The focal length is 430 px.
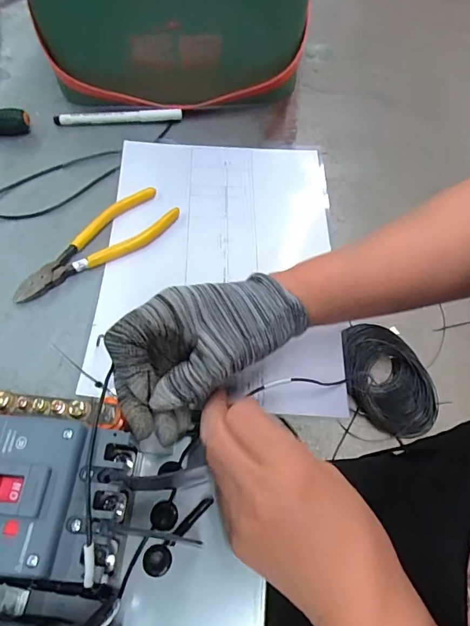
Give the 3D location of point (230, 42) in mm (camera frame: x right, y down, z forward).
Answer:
(-4, -296, 474)

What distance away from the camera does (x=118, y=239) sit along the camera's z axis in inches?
16.08

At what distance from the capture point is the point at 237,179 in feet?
1.487

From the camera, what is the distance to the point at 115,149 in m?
0.464

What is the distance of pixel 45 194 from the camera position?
0.429 metres

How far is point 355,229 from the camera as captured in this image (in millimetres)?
1280

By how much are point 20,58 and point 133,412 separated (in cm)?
50.8

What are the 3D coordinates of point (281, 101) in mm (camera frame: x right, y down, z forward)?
(56, -252, 515)

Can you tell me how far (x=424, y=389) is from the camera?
38.62 inches

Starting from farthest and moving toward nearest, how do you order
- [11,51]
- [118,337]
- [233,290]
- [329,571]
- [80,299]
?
[11,51], [80,299], [233,290], [118,337], [329,571]

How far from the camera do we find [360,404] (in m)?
0.955

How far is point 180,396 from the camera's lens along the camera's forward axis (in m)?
0.265

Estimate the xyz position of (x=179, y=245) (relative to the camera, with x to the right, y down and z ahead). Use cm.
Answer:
(-5.3, -6.4, 40.8)

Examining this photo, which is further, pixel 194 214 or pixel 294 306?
pixel 194 214

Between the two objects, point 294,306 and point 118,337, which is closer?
point 118,337

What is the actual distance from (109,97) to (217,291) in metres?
0.330

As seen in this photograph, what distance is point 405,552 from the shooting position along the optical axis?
29.0 centimetres

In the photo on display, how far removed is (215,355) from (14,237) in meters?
0.257

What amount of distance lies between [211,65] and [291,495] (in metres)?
0.458

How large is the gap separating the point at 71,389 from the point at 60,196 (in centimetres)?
20.9

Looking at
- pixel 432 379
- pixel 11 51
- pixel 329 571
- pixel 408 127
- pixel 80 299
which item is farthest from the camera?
pixel 408 127

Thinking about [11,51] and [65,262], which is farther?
[11,51]

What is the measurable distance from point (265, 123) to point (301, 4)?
4.70 inches
